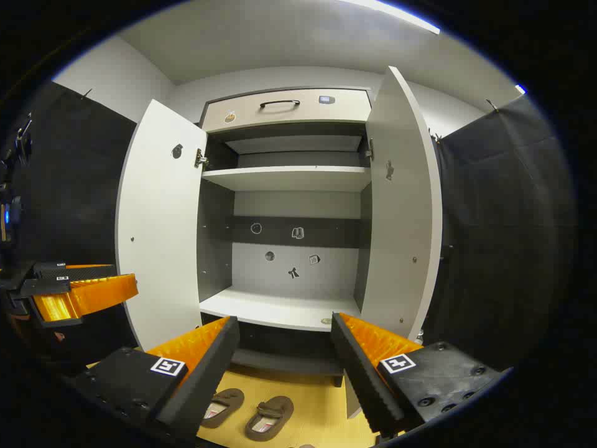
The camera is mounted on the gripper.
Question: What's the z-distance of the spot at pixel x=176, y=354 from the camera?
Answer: 71 mm

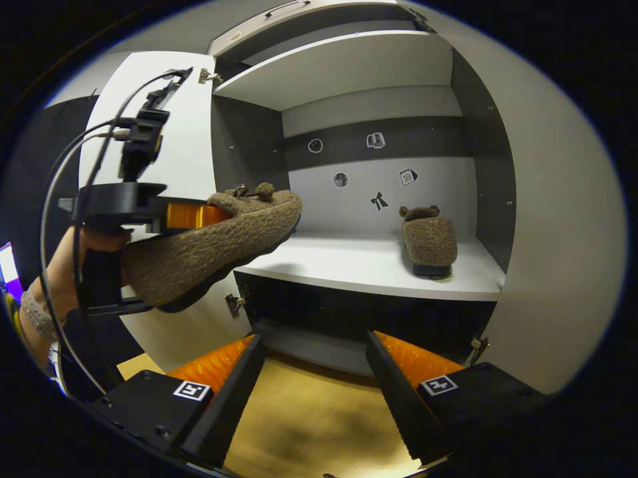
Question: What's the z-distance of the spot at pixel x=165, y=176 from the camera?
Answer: 269 mm

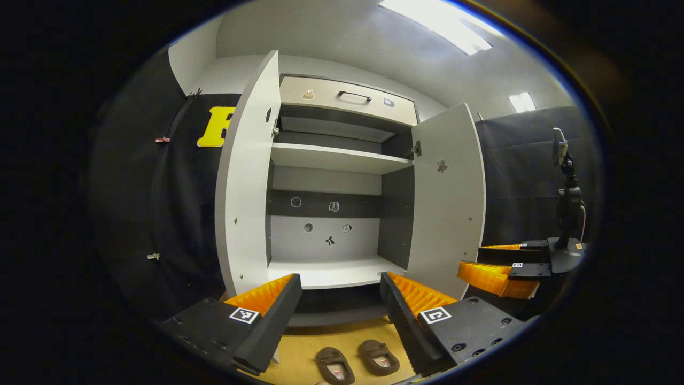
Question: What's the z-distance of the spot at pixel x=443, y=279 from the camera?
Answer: 356 mm

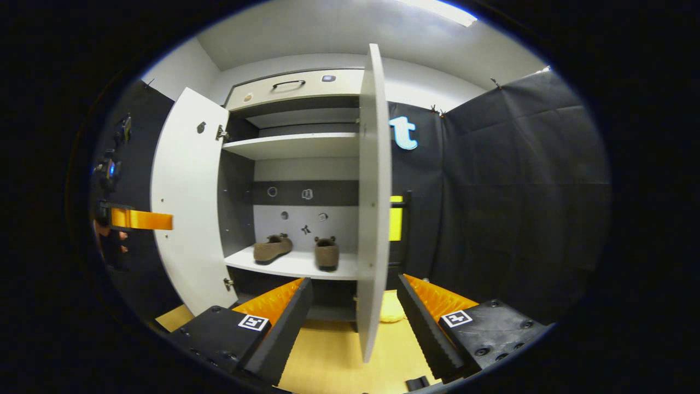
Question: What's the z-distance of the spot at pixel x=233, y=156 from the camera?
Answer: 545 mm

